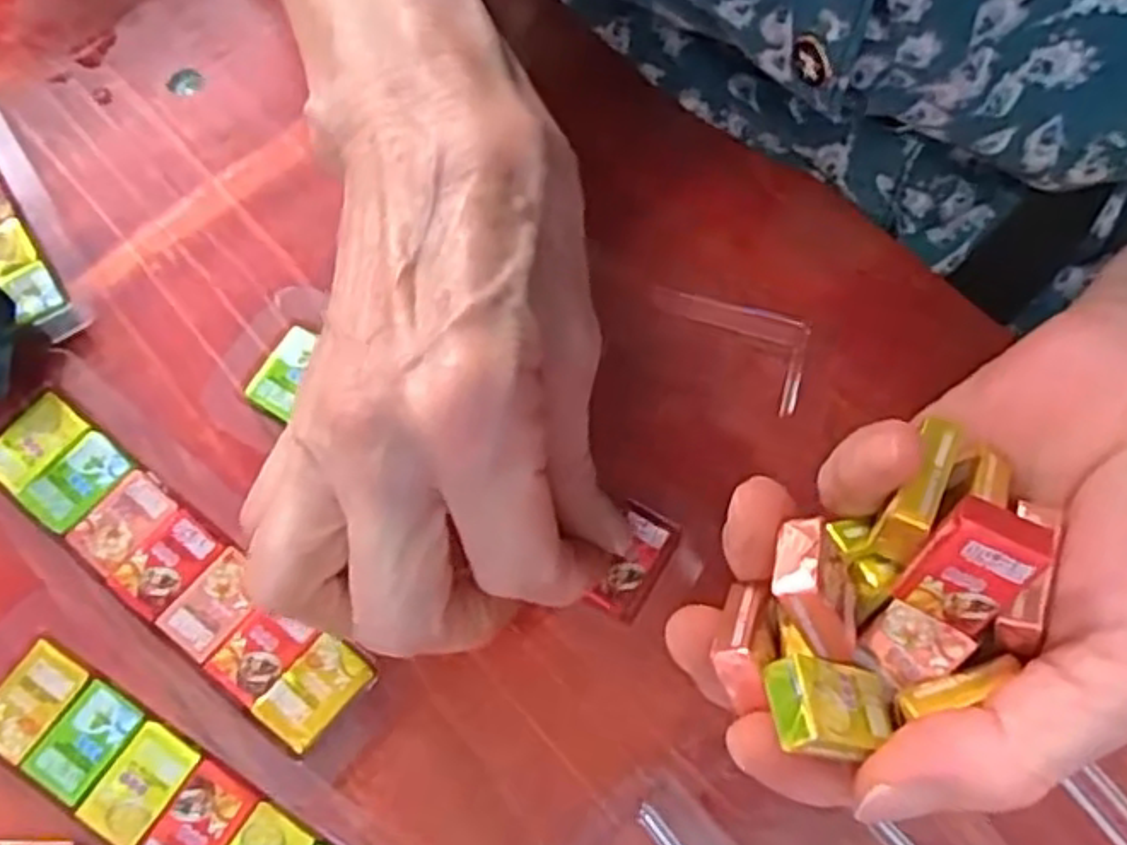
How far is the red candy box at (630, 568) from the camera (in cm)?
24.0
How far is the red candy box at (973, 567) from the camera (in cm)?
16.8
